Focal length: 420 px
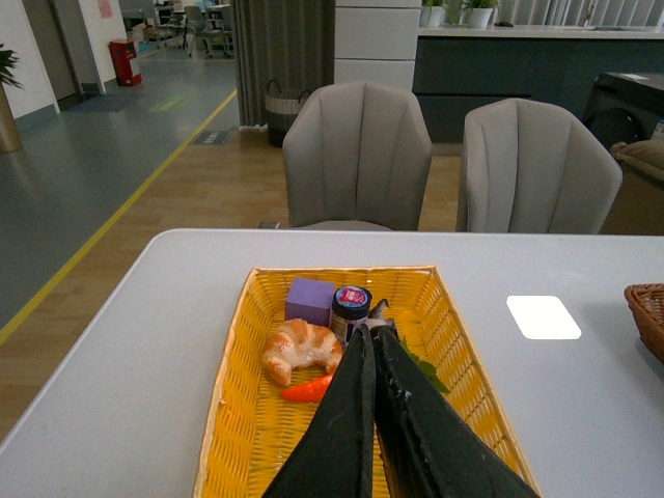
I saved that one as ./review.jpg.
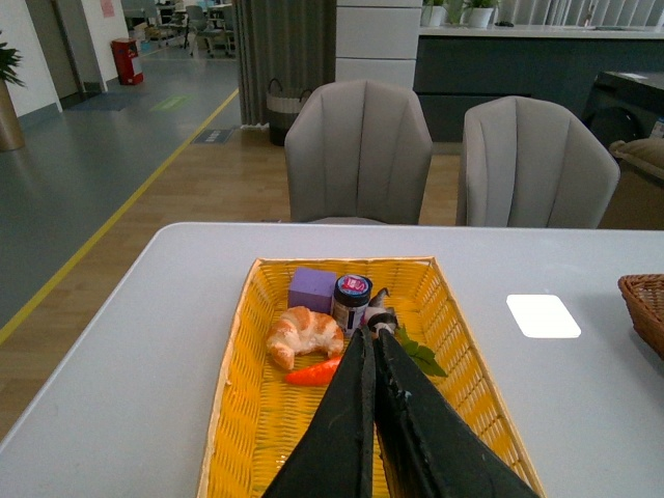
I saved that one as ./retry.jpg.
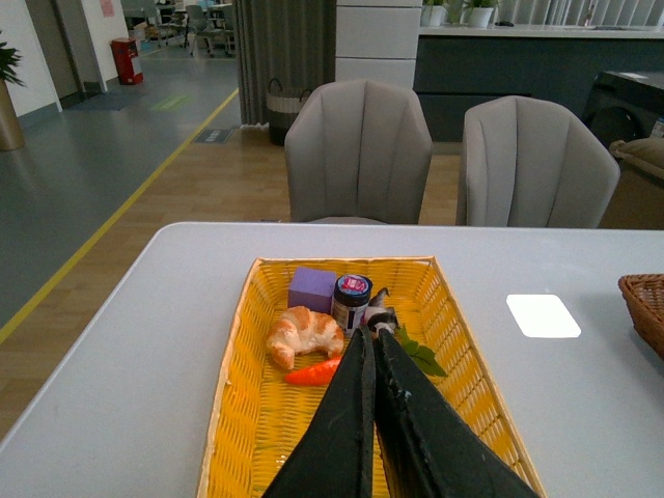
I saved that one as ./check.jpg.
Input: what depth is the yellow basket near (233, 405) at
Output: I'd estimate 42.1cm.
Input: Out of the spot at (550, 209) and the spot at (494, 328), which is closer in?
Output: Going with the spot at (494, 328).
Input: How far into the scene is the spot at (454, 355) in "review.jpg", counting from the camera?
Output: Around 49.7cm.
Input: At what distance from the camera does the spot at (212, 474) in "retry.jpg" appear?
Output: About 34.4cm from the camera.
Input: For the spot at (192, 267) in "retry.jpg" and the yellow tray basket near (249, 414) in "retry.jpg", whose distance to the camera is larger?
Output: The spot at (192, 267) in "retry.jpg" is further away.
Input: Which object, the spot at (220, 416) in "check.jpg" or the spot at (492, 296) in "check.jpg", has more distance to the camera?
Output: I think the spot at (492, 296) in "check.jpg".
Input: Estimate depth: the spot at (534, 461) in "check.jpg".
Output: 42.5cm, roughly.
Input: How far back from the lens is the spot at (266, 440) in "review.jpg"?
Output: 43.5cm, roughly.
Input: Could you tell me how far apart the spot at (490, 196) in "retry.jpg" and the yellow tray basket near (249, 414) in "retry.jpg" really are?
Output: ~92.7cm
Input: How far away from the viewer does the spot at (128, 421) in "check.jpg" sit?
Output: The depth is 46.4cm.
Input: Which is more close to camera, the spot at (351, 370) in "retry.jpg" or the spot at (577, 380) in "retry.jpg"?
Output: Should be the spot at (351, 370) in "retry.jpg".
